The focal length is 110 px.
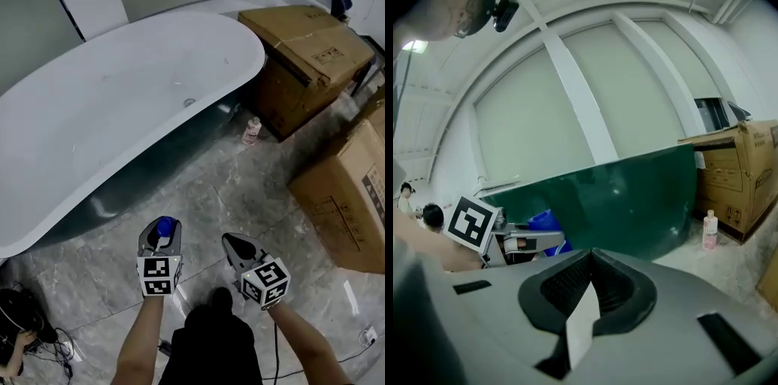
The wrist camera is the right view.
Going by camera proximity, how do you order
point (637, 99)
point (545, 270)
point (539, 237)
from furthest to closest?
1. point (637, 99)
2. point (539, 237)
3. point (545, 270)

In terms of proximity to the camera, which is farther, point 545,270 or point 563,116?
point 563,116

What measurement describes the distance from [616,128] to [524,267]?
3.687 feet

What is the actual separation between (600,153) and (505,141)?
122.7 centimetres

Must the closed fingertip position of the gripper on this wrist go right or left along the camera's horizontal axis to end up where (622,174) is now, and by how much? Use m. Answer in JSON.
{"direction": "right", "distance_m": 0.113}

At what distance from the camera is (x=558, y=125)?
3.457 feet

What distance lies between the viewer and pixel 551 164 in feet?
3.795

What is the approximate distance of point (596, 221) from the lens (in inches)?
14.98

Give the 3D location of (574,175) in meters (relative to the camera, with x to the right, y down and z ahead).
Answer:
(-0.033, -0.051, 0.338)

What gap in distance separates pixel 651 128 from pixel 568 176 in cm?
99.3

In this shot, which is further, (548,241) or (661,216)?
(661,216)

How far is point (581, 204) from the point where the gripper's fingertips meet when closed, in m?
0.257

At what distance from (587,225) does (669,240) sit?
41.4cm

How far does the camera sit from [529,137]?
1141 millimetres

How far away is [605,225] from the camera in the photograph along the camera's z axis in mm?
387

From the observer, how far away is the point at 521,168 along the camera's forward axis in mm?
1243

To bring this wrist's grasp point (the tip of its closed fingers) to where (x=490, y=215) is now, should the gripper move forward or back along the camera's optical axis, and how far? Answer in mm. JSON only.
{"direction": "forward", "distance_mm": 22}

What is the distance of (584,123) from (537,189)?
2.621ft

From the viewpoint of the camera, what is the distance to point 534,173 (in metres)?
1.219

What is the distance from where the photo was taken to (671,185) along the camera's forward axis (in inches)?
14.06

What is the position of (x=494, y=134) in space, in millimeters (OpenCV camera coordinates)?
(-1274, -800, 1245)

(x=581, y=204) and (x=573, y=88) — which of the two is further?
(x=573, y=88)

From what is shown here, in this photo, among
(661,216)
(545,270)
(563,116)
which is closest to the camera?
(545,270)

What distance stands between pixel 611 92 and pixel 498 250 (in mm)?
1320

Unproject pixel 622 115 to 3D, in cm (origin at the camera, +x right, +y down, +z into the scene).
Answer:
(32.7, -71.0, 89.4)

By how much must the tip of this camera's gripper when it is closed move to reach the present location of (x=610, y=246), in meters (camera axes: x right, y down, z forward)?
(0.098, 0.158, 0.306)

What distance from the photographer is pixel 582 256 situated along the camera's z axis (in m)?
0.090
